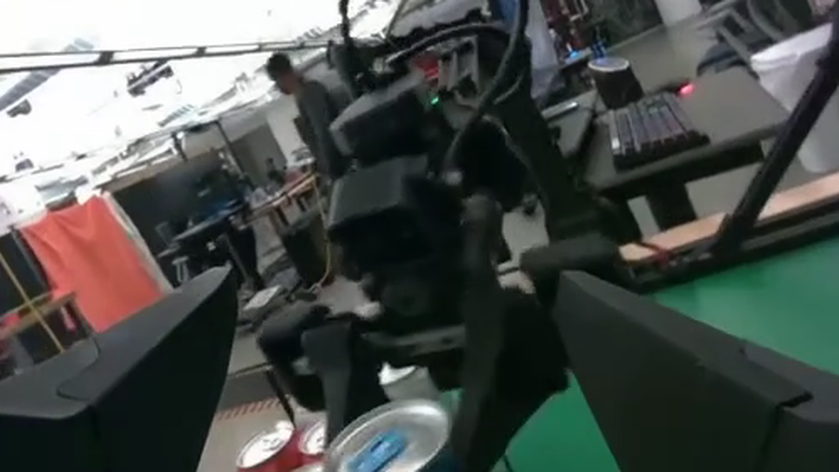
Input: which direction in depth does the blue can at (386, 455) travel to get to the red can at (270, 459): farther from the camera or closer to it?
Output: Farther
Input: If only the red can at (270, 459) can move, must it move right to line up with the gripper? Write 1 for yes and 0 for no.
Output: 1
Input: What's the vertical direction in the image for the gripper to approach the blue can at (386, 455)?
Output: Down
